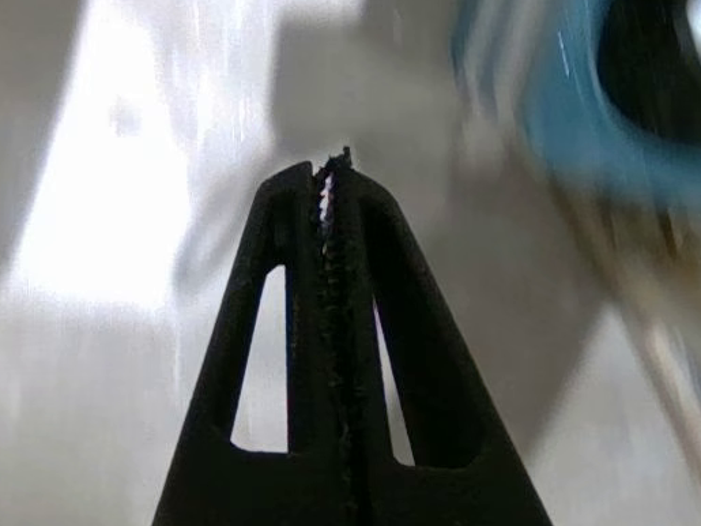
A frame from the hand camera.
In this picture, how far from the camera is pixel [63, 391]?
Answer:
47.7 cm.
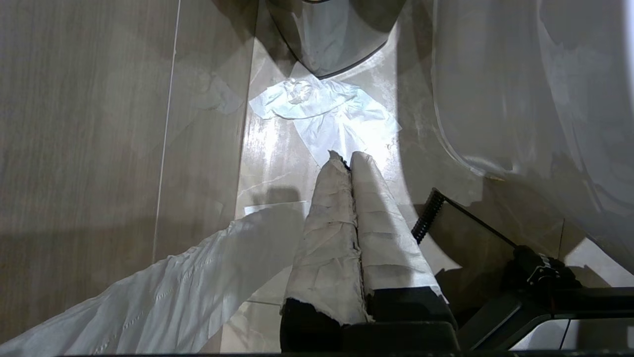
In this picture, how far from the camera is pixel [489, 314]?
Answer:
39.9 cm.
